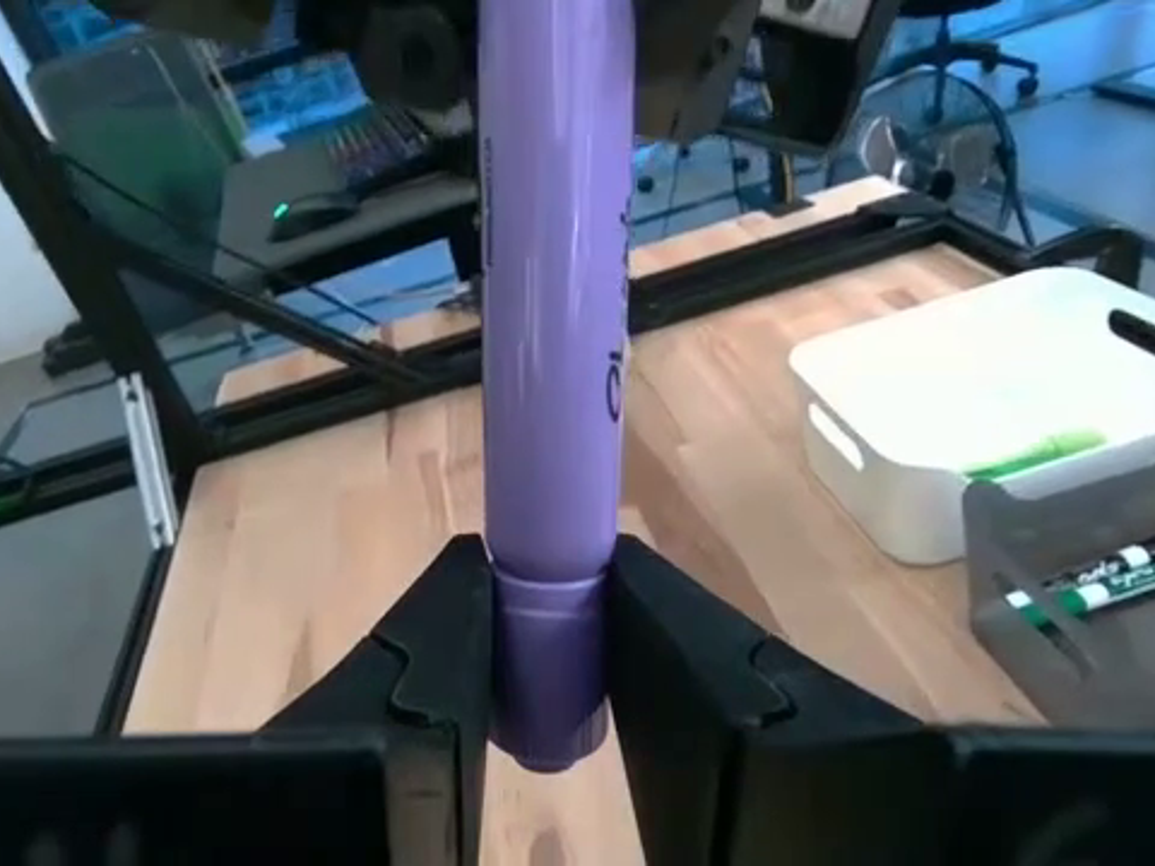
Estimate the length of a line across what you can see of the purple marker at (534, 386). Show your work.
Real size ≈ 1.6 cm
Opposite edges: (484, 386), (622, 386)
Apparent size = 622 - 484 = 138 px
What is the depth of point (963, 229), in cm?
69.1
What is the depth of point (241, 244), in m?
1.039
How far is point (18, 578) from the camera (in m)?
2.231
